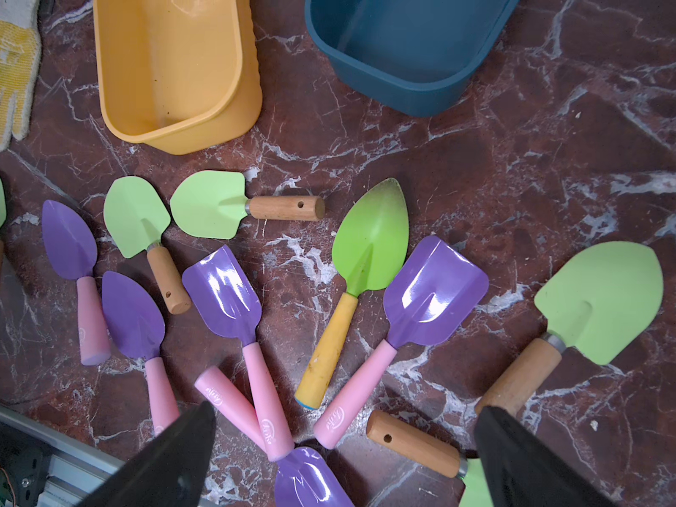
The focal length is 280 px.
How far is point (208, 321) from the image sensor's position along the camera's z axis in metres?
0.308

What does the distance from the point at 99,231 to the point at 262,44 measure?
0.299 m

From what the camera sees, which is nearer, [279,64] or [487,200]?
[487,200]

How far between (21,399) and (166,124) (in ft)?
1.271

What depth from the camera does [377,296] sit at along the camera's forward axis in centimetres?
28.4

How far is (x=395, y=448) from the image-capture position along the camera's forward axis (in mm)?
239

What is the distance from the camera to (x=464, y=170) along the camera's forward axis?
0.902 ft

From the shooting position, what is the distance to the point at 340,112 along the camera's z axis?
1.015 feet

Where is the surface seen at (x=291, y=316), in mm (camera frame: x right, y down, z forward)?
(-49, 62, 303)

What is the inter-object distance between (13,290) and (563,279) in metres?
0.662

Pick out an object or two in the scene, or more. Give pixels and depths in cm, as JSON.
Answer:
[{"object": "green shovel", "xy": [600, 302], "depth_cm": 23.8}]

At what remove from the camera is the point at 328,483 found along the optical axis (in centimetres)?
26.4

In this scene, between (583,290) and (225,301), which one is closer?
(583,290)

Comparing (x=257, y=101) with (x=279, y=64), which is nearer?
(x=257, y=101)

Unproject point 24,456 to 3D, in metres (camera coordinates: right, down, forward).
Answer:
(-0.386, 0.234, 0.356)

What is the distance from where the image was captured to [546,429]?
0.242 m

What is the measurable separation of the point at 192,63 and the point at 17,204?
32.2cm

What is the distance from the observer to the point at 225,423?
0.310 metres
